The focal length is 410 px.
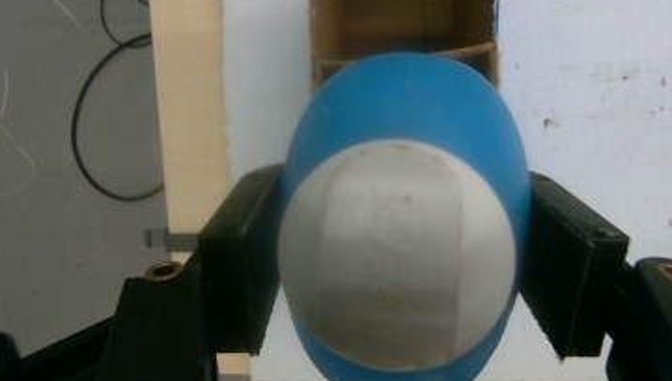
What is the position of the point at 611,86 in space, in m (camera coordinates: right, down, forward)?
(0.244, -0.092, 0.344)

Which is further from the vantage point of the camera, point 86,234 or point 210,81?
point 86,234

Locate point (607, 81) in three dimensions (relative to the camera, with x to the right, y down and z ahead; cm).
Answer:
(24.0, -9.7, 34.4)

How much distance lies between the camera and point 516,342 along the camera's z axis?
0.383 m

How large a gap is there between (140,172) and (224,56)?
852 mm

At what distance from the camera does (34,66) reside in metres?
1.148

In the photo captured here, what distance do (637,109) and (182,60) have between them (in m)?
0.433

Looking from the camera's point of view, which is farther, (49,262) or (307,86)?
(49,262)

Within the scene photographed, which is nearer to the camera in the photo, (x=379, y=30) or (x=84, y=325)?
(x=379, y=30)

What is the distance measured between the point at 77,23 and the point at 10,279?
770mm

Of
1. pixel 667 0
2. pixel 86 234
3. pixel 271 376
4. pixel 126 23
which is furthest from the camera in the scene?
pixel 86 234

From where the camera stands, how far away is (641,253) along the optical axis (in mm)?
356

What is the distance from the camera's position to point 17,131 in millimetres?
1176

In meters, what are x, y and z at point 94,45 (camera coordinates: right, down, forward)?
(-0.655, -0.393, 1.112)

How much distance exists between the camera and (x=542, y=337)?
37.9cm

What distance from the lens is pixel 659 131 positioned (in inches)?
13.45

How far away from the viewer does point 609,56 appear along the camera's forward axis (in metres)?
0.341

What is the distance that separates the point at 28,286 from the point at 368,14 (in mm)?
1344

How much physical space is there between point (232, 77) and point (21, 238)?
1175mm

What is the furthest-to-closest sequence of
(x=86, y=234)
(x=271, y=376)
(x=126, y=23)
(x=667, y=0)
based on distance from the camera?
(x=86, y=234), (x=126, y=23), (x=271, y=376), (x=667, y=0)

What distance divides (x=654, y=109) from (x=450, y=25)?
0.194m

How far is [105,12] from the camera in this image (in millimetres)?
1099

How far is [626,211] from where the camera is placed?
1.160 feet
